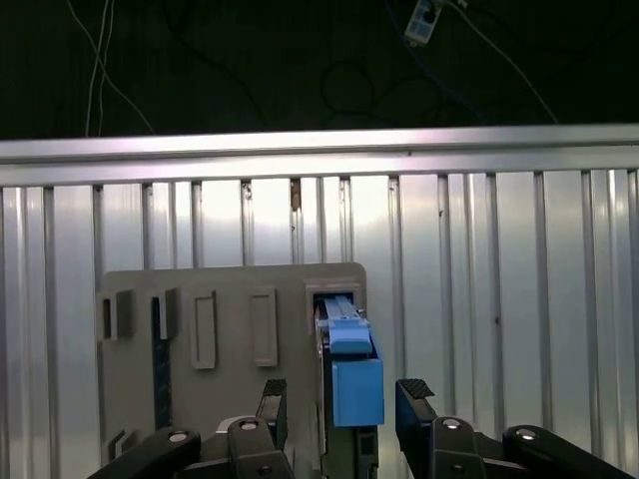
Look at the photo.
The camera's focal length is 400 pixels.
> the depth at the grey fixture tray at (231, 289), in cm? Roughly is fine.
31 centimeters
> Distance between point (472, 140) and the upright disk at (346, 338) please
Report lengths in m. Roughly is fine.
0.23 meters
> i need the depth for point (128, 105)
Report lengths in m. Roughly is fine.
1.14 meters
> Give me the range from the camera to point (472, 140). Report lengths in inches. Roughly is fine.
13 inches
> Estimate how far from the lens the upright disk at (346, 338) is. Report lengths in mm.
157 millimeters
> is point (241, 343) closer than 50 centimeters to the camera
Yes
